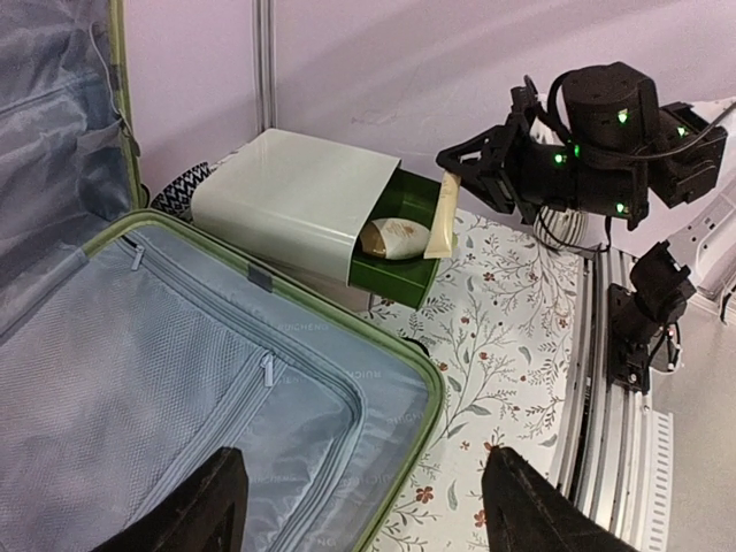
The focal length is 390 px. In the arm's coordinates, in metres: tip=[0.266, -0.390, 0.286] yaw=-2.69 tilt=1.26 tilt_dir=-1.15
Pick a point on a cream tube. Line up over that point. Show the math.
Cream tube: pixel (443, 219)
Going straight down, the gripper lands at: (341, 545)
Error right in the picture ≈ 0.082 m
Error up in the picture ≈ 0.267 m
Picture right, in the arm's axes = (cos(yaw), sin(yaw)) = (cos(-2.69), sin(-2.69)) = (-0.900, -0.436)
Picture up, in the arm's axes = (-sin(yaw), cos(yaw)) = (0.436, -0.900)
Move = error right × picture right + error up × picture up = 0.082 × (-0.900, -0.436) + 0.267 × (0.436, -0.900) = (0.043, -0.276) m
New position = tip + move = (0.266, -0.390) + (0.043, -0.276) = (0.309, -0.666) m
Distance to move = √(0.043² + (-0.276)²) = 0.279 m
Lined up before the move (within 0.02 m)? 0.279 ≥ 0.02, so no
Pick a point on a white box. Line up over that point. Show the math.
White box: pixel (292, 197)
Going straight down, the gripper lands at: (341, 545)
Error right in the picture ≈ -0.067 m
Error up in the picture ≈ 0.314 m
Picture right, in the arm's axes = (cos(yaw), sin(yaw)) = (cos(-2.69), sin(-2.69)) = (-0.900, -0.436)
Picture up, in the arm's axes = (-sin(yaw), cos(yaw)) = (0.436, -0.900)
Move = error right × picture right + error up × picture up = -0.067 × (-0.900, -0.436) + 0.314 × (0.436, -0.900) = (0.197, -0.253) m
New position = tip + move = (0.266, -0.390) + (0.197, -0.253) = (0.463, -0.643) m
Distance to move = √(0.197² + (-0.253)²) = 0.321 m
Lined up before the move (within 0.02 m)? 0.321 ≥ 0.02, so no
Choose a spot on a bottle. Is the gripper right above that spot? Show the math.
Bottle: pixel (395, 237)
Going straight down, the gripper lands at: (341, 545)
Error right in the picture ≈ 0.047 m
Error up in the picture ≈ 0.315 m
Picture right, in the arm's axes = (cos(yaw), sin(yaw)) = (cos(-2.69), sin(-2.69)) = (-0.900, -0.436)
Picture up, in the arm's axes = (-sin(yaw), cos(yaw)) = (0.436, -0.900)
Move = error right × picture right + error up × picture up = 0.047 × (-0.900, -0.436) + 0.315 × (0.436, -0.900) = (0.095, -0.304) m
New position = tip + move = (0.266, -0.390) + (0.095, -0.304) = (0.361, -0.694) m
Distance to move = √(0.095² + (-0.304)²) = 0.318 m
Lined up (within 0.02 m)? 0.318 ≥ 0.02, so no
